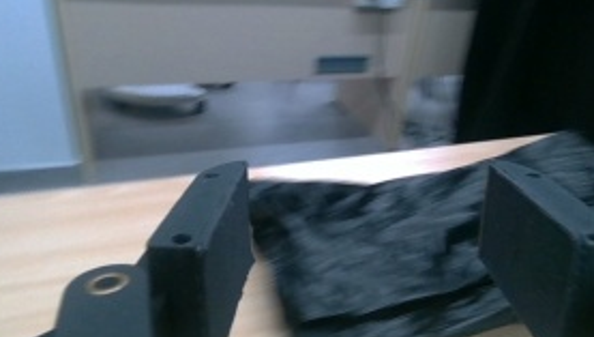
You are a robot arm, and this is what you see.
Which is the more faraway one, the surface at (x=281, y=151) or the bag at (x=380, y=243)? The surface at (x=281, y=151)
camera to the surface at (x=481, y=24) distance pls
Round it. 1.5 m
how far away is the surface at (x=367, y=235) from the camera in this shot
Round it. 0.4 m
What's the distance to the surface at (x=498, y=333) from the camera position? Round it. 0.4 m
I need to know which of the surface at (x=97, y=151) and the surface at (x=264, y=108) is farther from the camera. The surface at (x=264, y=108)
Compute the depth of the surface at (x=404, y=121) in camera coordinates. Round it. 1.9 m
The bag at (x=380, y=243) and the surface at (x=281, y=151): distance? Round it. 1.5 m
